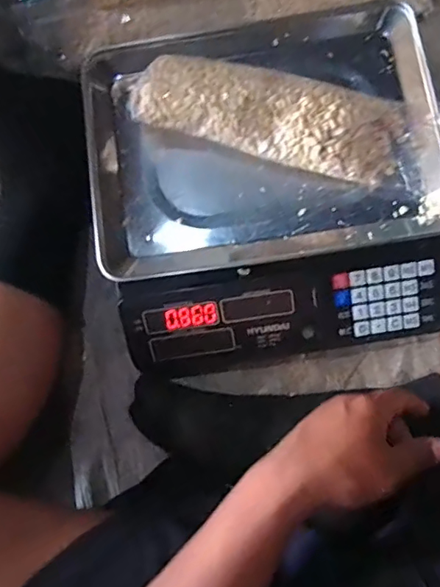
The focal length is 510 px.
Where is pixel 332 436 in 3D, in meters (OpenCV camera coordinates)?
(0.085, 0.108, 0.390)

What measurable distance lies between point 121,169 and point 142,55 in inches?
4.98

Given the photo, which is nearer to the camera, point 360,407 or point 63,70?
point 360,407

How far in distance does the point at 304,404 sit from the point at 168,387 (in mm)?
134

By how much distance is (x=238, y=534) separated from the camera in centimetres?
35.5

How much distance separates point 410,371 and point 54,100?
1.627ft

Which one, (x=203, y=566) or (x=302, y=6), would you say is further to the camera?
(x=302, y=6)

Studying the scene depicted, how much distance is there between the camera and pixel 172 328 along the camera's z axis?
502 mm

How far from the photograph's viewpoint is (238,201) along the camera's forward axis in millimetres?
487

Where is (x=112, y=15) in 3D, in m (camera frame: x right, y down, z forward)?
(-0.117, -0.305, 0.554)

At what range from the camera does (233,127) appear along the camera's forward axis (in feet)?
1.46

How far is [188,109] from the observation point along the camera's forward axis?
1.448ft

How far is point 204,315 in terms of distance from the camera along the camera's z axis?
0.50m

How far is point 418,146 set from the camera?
18.17 inches

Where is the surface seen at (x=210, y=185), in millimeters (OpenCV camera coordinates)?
(-9, -106, 494)

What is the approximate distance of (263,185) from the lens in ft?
1.58

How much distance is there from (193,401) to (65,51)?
16.46 inches

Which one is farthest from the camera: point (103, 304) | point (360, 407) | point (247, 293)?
point (103, 304)

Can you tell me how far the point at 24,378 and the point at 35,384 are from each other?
1.5 centimetres

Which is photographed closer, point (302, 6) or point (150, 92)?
point (150, 92)

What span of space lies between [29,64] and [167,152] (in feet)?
0.68

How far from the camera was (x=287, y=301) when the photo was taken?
1.620ft

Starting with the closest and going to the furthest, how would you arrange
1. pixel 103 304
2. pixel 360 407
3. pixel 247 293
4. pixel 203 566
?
pixel 203 566 < pixel 360 407 < pixel 247 293 < pixel 103 304
